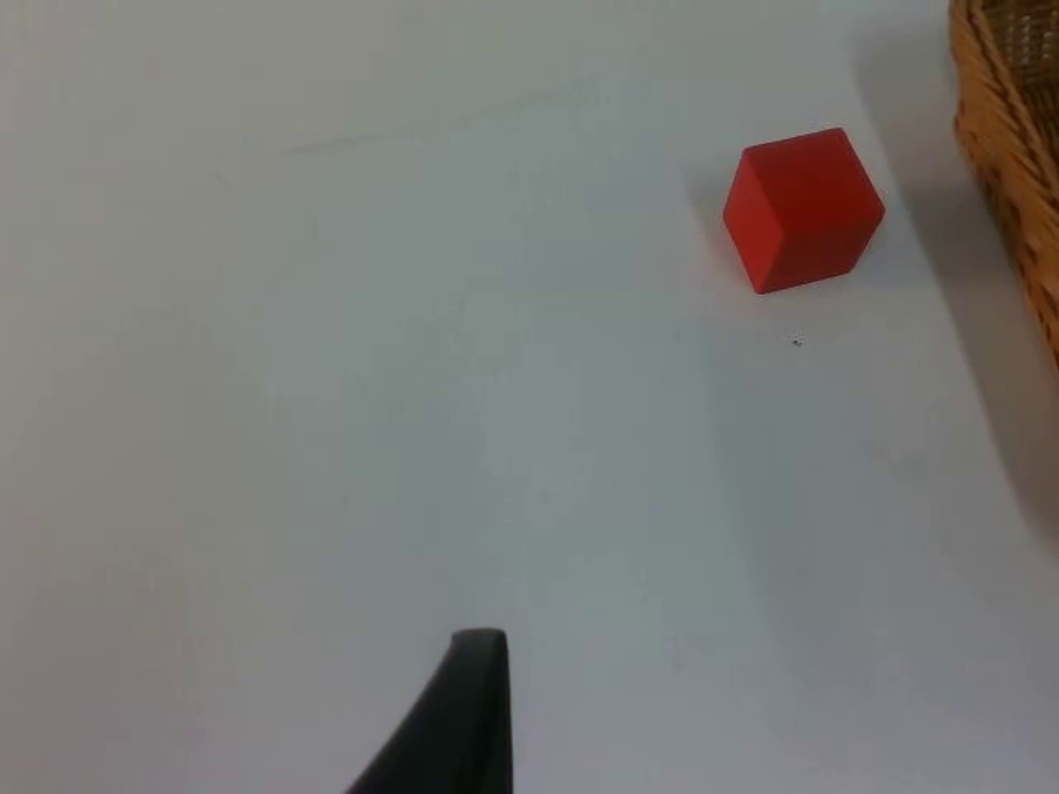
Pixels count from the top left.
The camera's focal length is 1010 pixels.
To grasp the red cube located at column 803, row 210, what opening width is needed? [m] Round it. 0.07 m
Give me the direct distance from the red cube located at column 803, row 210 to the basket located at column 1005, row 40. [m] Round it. 0.16 m
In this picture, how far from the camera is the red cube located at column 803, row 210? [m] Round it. 0.43 m
